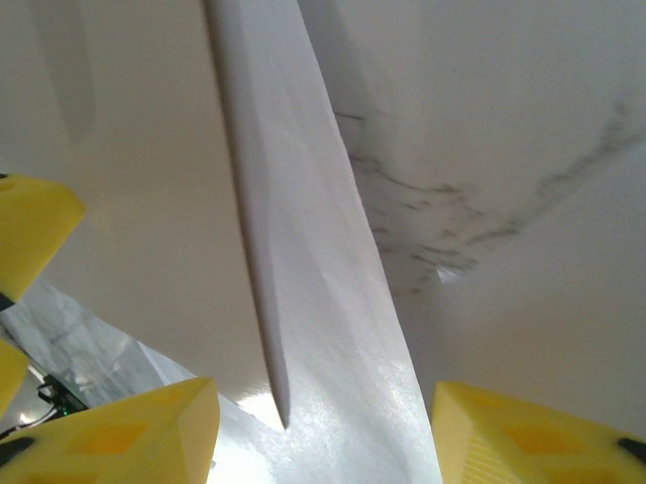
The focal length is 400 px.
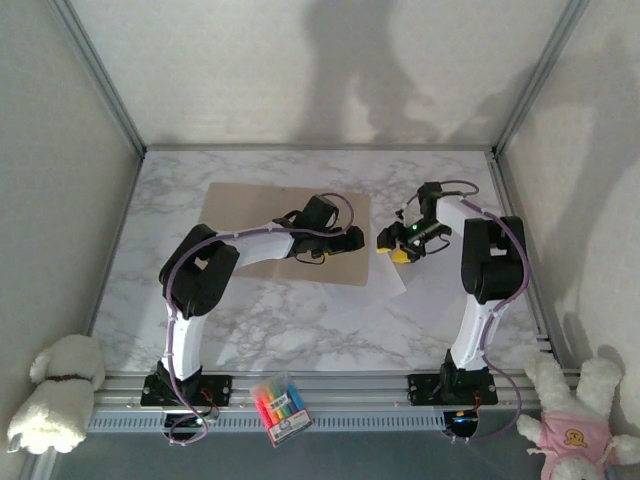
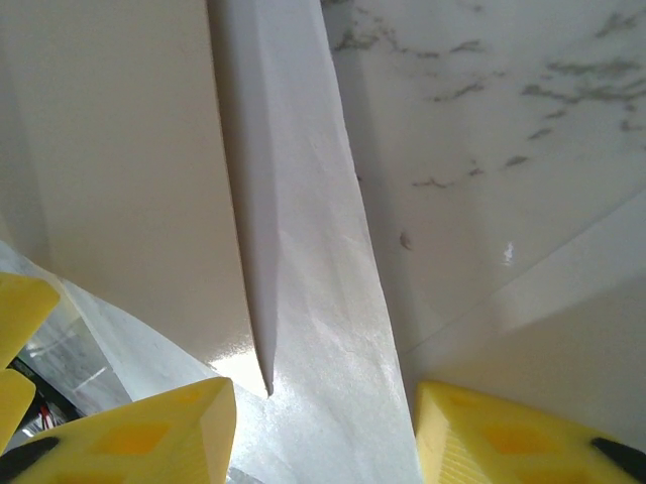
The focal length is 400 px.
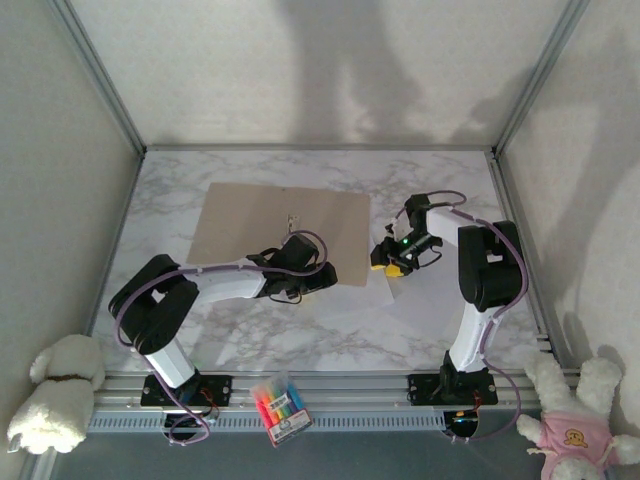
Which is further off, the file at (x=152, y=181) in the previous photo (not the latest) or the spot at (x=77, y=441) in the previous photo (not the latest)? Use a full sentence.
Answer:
Measured from the camera, the farther of the file at (x=152, y=181) in the previous photo (not the latest) and the spot at (x=77, y=441) in the previous photo (not the latest) is the file at (x=152, y=181) in the previous photo (not the latest).
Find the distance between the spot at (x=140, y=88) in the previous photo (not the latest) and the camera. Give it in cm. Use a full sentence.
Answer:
From where the picture was taken, the spot at (x=140, y=88) in the previous photo (not the latest) is about 9.3 cm away.
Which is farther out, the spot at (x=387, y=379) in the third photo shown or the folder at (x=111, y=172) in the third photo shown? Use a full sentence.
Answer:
From the camera's viewpoint, the farther of the spot at (x=387, y=379) in the third photo shown and the folder at (x=111, y=172) in the third photo shown is the folder at (x=111, y=172) in the third photo shown.
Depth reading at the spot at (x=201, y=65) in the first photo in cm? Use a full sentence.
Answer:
The camera is separated from the spot at (x=201, y=65) in the first photo by 10.2 cm.
